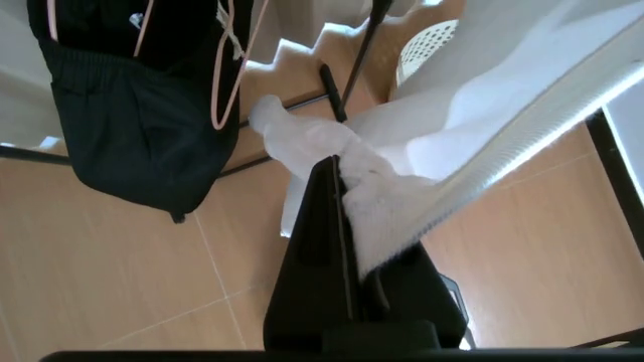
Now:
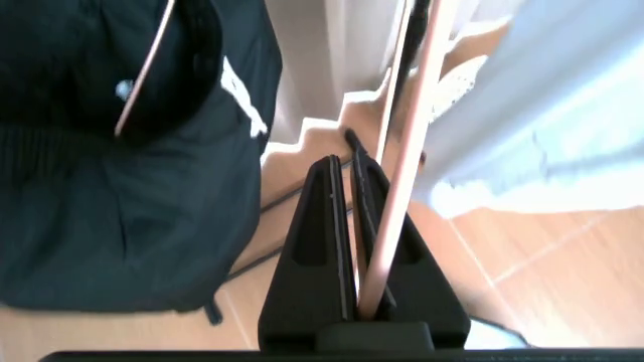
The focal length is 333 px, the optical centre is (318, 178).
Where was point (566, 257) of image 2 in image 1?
[485, 205]
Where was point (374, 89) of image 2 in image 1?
[354, 27]
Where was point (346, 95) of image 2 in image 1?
[326, 24]
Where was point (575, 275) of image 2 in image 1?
[488, 219]
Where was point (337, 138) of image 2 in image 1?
[311, 68]
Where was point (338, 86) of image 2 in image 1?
[318, 15]
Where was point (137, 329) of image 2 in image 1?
[103, 217]
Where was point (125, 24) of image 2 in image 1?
out of view
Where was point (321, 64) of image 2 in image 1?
out of view
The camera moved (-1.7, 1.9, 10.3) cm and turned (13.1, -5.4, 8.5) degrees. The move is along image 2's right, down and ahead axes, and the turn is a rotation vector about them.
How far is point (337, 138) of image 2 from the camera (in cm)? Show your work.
Same point in image 1: (311, 68)
Lens distortion: small
Without the rotation = (311, 68) rotated by (-13.1, 5.4, -8.5) degrees = (332, 147)
Parallax in y = 147 - 138 = 9 px, too small to triangulate
Estimated depth: about 132.2 cm
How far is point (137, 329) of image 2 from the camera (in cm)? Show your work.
Same point in image 1: (103, 217)
Lens distortion: small
Without the rotation = (103, 217) rotated by (-13.1, 5.4, -8.5) degrees = (147, 323)
Parallax in x = 147 - 137 = 10 px
Pixels from centre = 147 - 318 = -171 px
Depth = (focal length * move right - pixels from centre * move ahead) / parallax = (333 * (-1.7) - (-171) * 10.3) / 10 = (-566.1 - (-1761.3)) / 10 = 1195.2 / 10 = 119.5 cm
